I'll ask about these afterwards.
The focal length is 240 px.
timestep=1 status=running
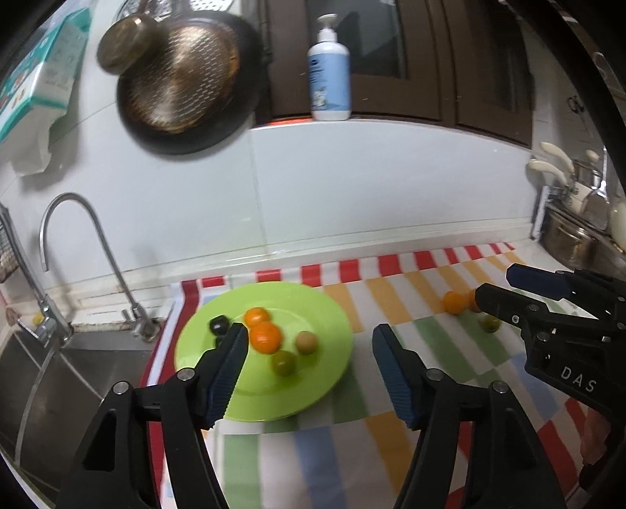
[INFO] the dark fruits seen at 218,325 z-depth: 11 inches
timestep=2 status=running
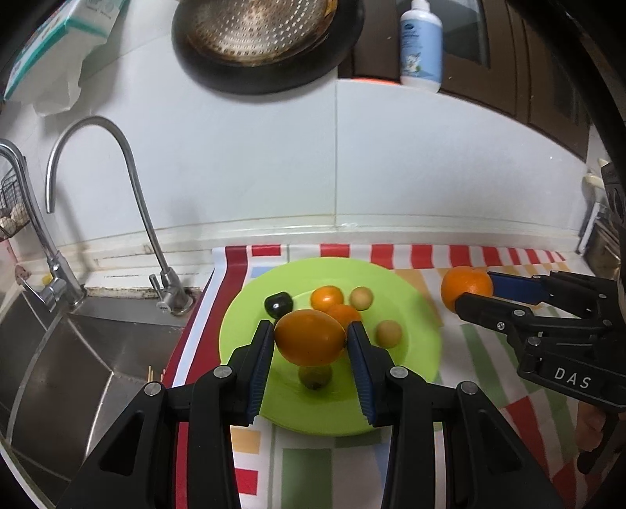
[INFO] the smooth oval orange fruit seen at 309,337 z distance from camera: 5 inches
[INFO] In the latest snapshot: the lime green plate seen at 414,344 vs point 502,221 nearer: the lime green plate seen at 414,344
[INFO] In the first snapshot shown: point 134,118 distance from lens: 8 inches
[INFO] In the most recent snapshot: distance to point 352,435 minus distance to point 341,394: -1 inch
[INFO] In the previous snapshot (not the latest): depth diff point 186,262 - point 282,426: 7 inches
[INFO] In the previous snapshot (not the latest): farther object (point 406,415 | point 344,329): point 344,329
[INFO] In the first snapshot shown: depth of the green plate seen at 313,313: 12 inches
